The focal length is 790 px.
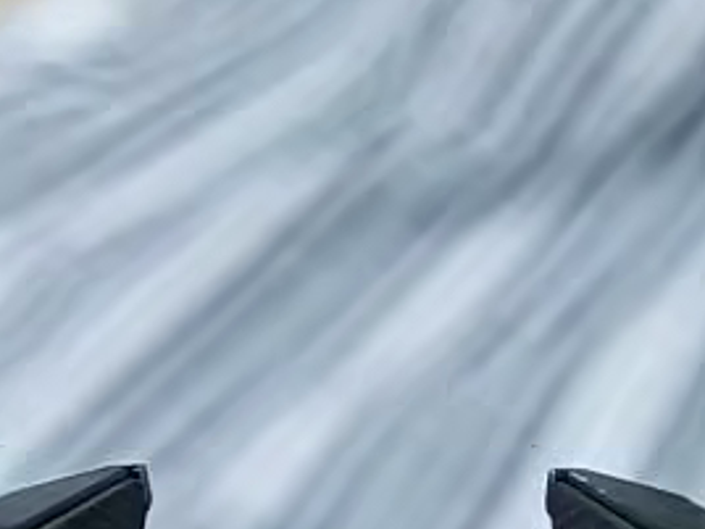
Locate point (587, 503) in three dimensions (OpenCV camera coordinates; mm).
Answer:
(27, 26, 85)

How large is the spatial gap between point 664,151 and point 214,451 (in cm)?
12.0

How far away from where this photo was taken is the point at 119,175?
19.5cm

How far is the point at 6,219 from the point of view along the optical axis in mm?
184

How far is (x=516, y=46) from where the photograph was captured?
222 millimetres

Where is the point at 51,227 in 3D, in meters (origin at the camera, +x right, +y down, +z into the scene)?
(-0.065, -0.007, 0.181)

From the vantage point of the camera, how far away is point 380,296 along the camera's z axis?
0.16 m

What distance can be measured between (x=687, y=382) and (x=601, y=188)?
2.20 inches

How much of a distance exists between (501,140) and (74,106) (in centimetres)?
10.9

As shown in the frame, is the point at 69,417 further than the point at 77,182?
No

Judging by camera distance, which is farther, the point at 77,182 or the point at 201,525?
the point at 77,182

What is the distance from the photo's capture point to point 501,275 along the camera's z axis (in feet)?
0.53

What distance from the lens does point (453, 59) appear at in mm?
221

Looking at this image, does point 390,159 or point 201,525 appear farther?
point 390,159

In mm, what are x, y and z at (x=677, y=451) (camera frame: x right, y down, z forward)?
(53, 30, 124)

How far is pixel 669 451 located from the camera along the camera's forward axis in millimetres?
124

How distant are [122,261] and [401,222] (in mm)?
59

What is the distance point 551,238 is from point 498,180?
0.02 metres

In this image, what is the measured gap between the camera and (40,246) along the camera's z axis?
6.94 inches

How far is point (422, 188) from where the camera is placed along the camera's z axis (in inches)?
7.18

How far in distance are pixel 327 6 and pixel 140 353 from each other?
0.14 m
